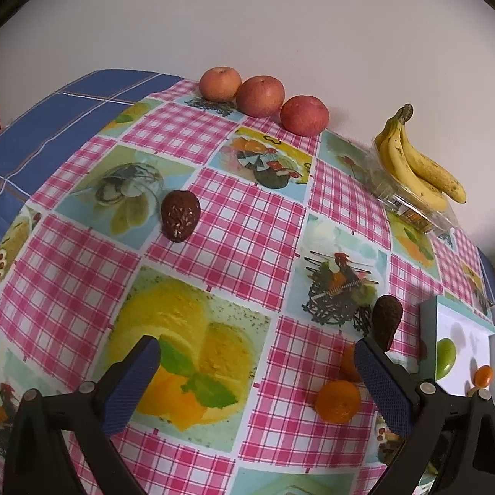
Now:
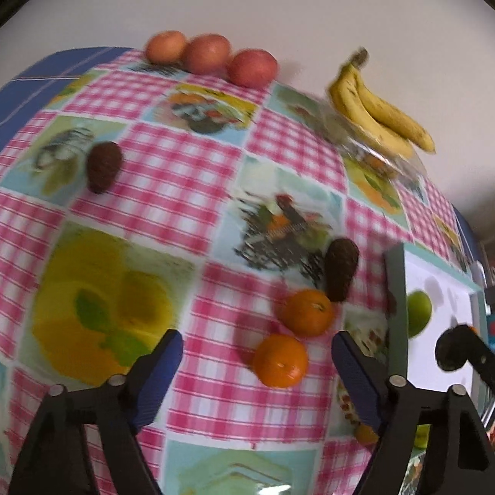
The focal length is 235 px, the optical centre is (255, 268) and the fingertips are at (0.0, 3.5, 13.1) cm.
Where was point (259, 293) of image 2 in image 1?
[321, 344]
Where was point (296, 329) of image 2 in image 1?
[350, 374]
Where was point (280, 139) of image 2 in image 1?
[334, 195]
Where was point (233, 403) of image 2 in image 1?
[296, 436]
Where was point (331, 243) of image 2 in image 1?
[378, 299]
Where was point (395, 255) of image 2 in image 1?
[428, 307]
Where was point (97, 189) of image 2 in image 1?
[175, 238]
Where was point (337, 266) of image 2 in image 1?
[385, 321]
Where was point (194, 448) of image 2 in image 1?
[259, 473]
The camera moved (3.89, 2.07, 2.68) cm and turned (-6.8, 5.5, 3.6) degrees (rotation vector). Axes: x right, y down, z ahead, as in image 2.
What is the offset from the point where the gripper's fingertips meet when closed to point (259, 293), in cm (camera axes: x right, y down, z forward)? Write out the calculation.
Match in image 1: (321, 344)
Lens distortion: too large to triangulate
Depth ≈ 17.4 cm
Right of the camera = (x − centre x) × depth ÷ focal length = (259 − 255) × 17.4 ÷ 235 = 0.3 cm
Down from the camera = (y − centre y) × depth ÷ focal length = (293 − 268) × 17.4 ÷ 235 = 1.9 cm
Offset = (right, down, depth) − fingertips = (0.3, 1.9, 17.4) − (0.0, 3.5, 13.1) = (0.3, -1.6, 4.3) cm
Between the fingers? no
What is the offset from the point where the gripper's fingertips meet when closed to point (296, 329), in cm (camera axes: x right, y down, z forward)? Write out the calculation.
Match in image 1: (350, 374)
Lens distortion: too large to triangulate
Depth ≈ 15.6 cm
Right of the camera ≈ 2.8 cm
Down from the camera ≈ 4.2 cm
Offset = (right, down, depth) − fingertips = (2.8, 4.2, 15.6) − (0.0, 3.5, 13.1) = (2.8, 0.7, 2.5) cm
Between the fingers? no
